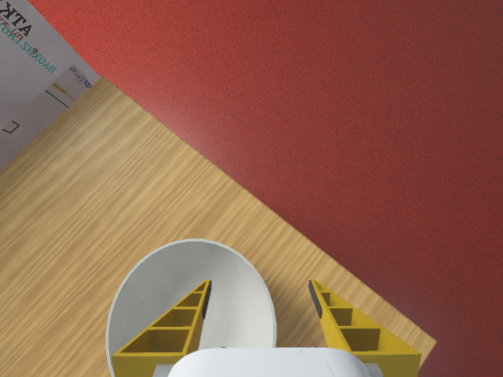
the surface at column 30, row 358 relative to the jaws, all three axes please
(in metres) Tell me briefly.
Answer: 0.267 meters to the left, 0.171 meters down and 0.105 meters forward.
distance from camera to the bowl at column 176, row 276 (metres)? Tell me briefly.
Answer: Roughly 0.311 meters from the viewpoint.
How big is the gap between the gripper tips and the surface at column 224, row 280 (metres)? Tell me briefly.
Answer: My estimate: 0.150 meters.
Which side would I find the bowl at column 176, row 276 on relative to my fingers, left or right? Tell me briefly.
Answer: Looks like left.
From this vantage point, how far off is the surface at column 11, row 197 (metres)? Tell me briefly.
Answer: Depth: 0.373 meters.
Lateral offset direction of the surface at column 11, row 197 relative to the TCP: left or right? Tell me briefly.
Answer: Left, I think.
